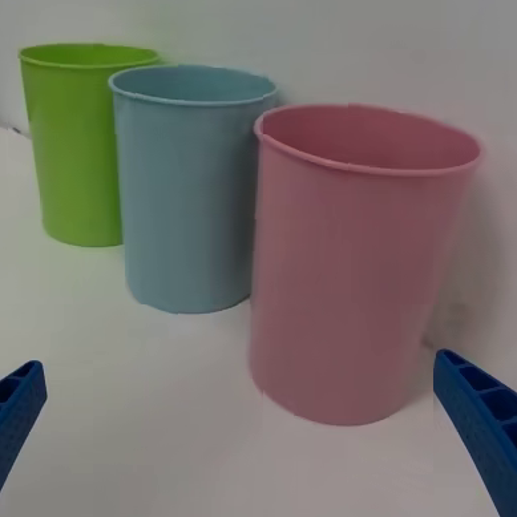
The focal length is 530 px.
How wide should I open the fingers to get around the pink bin (centimeters)?
=> Approx. 13.6 centimeters.
How big is the pink bin along its longest side (centimeters)?
=> Approx. 26.1 centimeters.
